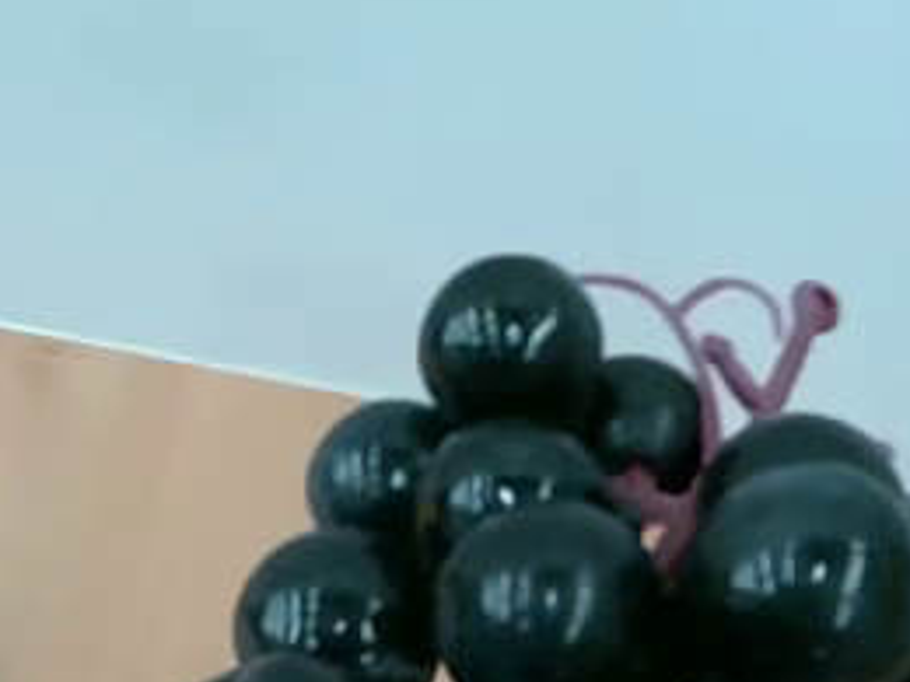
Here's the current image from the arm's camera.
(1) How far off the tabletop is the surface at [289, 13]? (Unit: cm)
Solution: 15.2
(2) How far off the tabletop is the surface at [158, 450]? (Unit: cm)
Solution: 0.0
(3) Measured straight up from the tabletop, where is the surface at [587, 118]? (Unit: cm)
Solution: 13.6
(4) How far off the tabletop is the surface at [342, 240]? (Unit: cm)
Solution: 7.4
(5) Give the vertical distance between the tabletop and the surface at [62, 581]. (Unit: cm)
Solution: 0.0
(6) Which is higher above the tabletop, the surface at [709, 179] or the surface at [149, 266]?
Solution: surface at [709, 179]
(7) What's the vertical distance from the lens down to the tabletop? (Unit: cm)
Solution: 36.8
